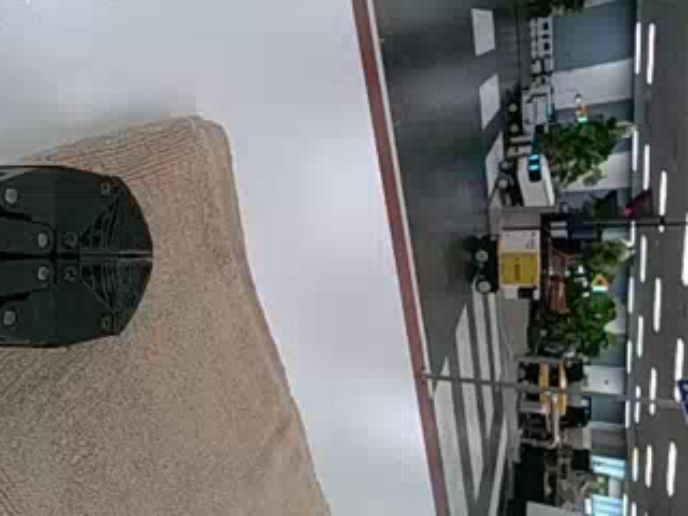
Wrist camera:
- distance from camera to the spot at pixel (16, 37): 176 mm
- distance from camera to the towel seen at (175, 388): 242 mm
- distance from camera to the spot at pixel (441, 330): 4021 mm
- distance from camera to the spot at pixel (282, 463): 323 mm
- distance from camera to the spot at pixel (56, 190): 142 mm
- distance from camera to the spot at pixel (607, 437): 7868 mm
